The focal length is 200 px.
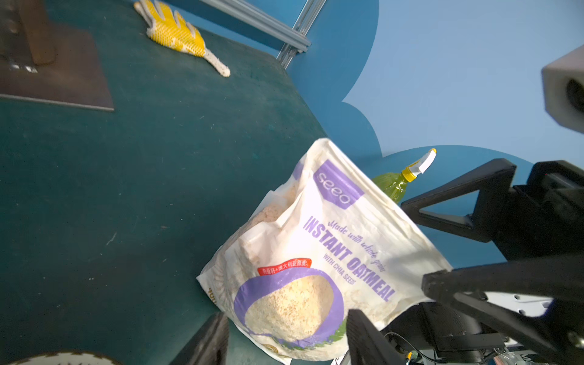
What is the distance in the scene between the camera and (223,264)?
0.587 ft

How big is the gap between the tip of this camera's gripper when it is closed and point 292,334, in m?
0.08

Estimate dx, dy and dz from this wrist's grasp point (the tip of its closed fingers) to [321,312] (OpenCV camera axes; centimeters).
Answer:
(2.5, 3.4, 6.5)

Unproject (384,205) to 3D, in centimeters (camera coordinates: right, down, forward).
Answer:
(5.9, 0.5, 12.5)

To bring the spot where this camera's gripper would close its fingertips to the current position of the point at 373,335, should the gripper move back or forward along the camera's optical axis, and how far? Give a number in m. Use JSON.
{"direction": "back", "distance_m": 0.023}

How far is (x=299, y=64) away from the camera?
66.1 centimetres

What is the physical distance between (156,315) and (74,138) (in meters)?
0.20

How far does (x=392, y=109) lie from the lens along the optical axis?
1.801ft

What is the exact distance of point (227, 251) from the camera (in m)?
0.17

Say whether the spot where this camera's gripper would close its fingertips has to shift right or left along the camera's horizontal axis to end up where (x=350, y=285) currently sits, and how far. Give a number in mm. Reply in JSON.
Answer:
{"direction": "right", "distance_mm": 46}

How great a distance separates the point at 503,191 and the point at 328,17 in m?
0.64

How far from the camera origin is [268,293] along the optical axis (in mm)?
151

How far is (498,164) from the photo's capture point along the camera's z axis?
15.8cm

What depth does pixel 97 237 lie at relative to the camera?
0.19 meters

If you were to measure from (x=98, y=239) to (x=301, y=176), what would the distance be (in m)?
0.20

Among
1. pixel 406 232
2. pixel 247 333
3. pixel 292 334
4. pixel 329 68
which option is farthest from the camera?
pixel 329 68

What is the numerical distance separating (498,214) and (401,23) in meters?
0.54

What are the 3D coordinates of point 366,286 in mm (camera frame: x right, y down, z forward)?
(57, 61, 149)

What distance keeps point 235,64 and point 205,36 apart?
81mm

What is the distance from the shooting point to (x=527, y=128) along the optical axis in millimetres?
423

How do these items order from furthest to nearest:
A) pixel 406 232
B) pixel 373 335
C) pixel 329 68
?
pixel 329 68, pixel 406 232, pixel 373 335

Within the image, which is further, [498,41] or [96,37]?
[498,41]

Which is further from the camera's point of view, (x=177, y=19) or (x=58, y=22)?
(x=177, y=19)

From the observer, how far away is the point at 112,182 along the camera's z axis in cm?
22.1

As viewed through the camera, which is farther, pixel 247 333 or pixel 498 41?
pixel 498 41

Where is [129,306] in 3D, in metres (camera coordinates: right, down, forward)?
(-0.145, 0.092, 0.185)

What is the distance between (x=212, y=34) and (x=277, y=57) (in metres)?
0.23
